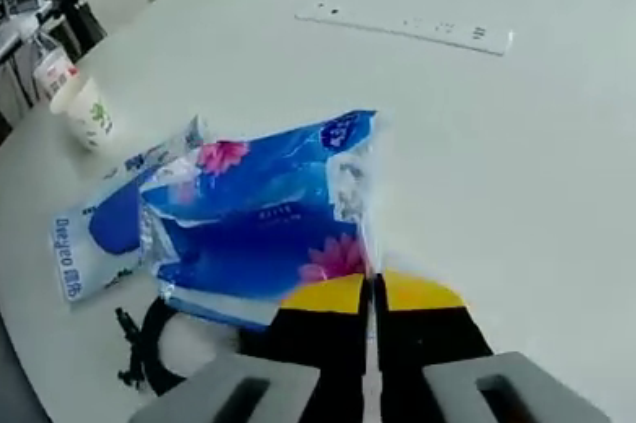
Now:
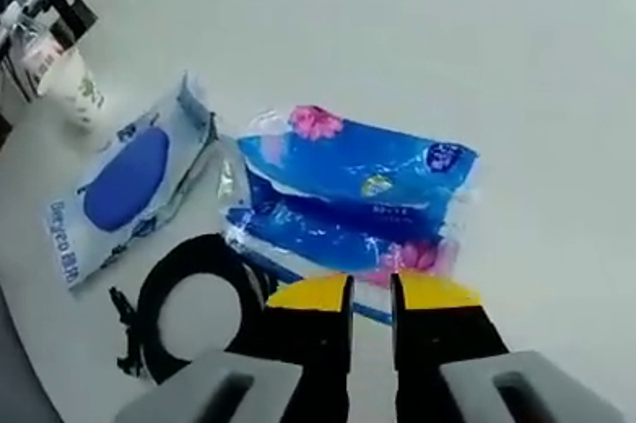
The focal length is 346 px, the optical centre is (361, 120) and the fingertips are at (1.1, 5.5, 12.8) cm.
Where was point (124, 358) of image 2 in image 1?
[126, 372]
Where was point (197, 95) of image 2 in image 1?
[205, 137]
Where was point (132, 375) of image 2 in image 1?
[133, 387]
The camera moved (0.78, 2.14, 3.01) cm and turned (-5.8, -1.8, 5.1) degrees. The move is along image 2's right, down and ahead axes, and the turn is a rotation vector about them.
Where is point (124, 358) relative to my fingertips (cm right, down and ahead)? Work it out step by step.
Match in image 1: (126, 372)
Lens distortion: too large to triangulate
Depth by eye: about 14.3 cm
Right of the camera: about -15.5 cm
Down from the camera: about 15.5 cm
Offset = (right, down, depth) - fingertips = (-15.5, 15.5, 14.3) - (1.1, 5.5, 12.8) = (-16.6, 10.0, 1.5) cm
Between the fingers? no
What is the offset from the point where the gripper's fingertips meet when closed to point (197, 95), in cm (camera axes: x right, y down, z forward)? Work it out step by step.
Match in image 1: (205, 137)
Lens distortion: too large to triangulate
Depth by eye: about 24.7 cm
Right of the camera: about -12.8 cm
Down from the camera: about -2.0 cm
Offset = (right, down, depth) - fingertips = (-12.8, -2.0, 24.7) - (1.1, 5.5, 12.8) = (-13.9, -7.5, 11.9) cm
Between the fingers? no
